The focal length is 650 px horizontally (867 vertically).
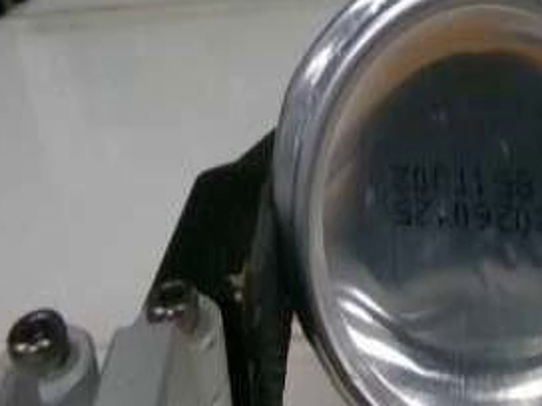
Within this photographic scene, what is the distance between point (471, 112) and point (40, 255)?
0.320 m

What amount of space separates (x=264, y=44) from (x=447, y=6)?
0.417 m

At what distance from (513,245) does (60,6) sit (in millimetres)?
658

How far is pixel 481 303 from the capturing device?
10.4cm

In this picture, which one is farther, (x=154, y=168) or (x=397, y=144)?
(x=154, y=168)

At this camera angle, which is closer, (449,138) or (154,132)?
(449,138)

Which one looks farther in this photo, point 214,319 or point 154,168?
point 154,168

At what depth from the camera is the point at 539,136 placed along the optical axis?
0.326 feet

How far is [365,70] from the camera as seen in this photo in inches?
4.01

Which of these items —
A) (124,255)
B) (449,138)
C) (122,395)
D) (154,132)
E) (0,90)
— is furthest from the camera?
(0,90)

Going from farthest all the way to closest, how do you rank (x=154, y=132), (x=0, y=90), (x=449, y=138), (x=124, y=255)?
(x=0, y=90), (x=154, y=132), (x=124, y=255), (x=449, y=138)

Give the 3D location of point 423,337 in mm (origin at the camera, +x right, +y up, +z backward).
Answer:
(25, -17, -107)

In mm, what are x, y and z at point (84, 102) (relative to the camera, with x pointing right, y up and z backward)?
(-137, 58, -509)

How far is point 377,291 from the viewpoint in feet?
0.357

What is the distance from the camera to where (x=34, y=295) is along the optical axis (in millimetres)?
358

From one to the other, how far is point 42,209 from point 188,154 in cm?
8.7

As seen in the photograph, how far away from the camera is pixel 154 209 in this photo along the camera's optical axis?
383mm

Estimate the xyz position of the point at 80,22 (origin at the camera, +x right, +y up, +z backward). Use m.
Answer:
(-0.178, 0.129, -0.642)

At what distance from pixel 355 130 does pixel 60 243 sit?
30.5cm

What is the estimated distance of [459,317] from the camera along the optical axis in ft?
0.346

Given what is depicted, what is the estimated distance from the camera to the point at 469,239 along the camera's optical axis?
10.5cm

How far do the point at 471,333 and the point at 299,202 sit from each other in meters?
0.033

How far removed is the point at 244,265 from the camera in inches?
3.76
